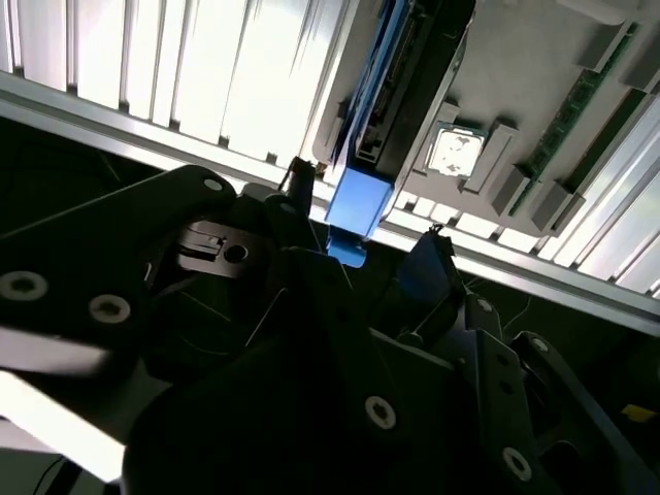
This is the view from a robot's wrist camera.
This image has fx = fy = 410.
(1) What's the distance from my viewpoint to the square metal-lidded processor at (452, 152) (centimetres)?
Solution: 29.1 centimetres.
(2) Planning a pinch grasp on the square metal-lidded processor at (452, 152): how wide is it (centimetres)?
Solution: 3.4 centimetres.
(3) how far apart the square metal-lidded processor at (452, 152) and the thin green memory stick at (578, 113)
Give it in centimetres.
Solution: 8.1 centimetres.
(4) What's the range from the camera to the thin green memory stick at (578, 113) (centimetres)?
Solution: 26.3 centimetres.
